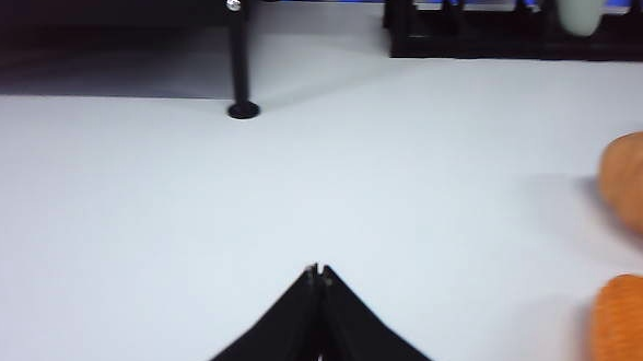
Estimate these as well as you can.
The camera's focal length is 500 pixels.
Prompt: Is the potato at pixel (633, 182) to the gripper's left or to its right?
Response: right

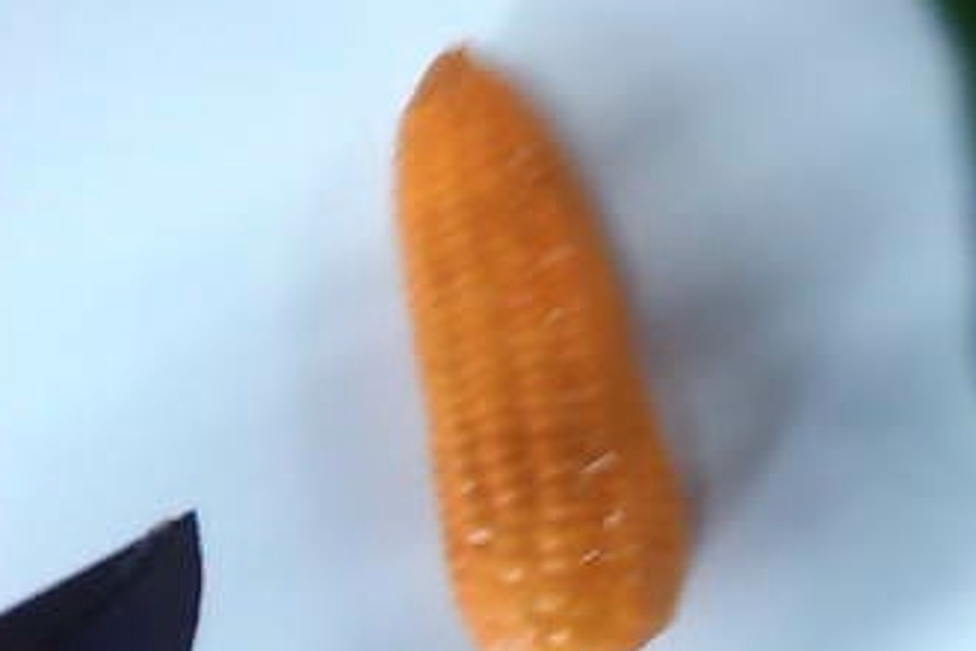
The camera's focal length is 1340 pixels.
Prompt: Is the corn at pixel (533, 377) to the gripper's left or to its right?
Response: left

